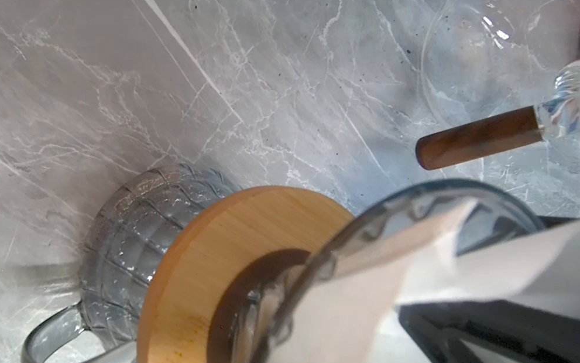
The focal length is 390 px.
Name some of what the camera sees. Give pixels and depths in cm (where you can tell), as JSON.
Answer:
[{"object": "grey glass mug", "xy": [138, 236]}, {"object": "wooden handle", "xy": [480, 139], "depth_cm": 27.4}, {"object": "clear glass dripper", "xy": [363, 217]}, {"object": "filter", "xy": [345, 333]}]

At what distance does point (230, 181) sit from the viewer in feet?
0.81

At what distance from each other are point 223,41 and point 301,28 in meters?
0.06

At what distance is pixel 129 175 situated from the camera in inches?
8.18

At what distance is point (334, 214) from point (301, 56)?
0.500 ft

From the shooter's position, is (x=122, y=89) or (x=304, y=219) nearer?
(x=304, y=219)

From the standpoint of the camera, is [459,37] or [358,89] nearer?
[358,89]

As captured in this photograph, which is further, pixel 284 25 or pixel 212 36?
pixel 284 25

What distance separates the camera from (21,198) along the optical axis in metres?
0.17

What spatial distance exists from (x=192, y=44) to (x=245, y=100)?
4.6 cm

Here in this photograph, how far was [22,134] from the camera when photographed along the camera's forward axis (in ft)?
0.57

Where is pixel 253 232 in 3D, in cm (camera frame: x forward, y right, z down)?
(13.0, -1.3, 1.6)

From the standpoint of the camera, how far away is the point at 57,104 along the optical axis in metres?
0.18

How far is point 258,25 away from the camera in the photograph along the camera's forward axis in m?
0.25

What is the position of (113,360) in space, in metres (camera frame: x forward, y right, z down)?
(0.129, -0.063, 0.060)

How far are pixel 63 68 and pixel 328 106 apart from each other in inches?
6.88

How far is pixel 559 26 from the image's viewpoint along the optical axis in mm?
447

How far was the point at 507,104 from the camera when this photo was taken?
0.41 meters
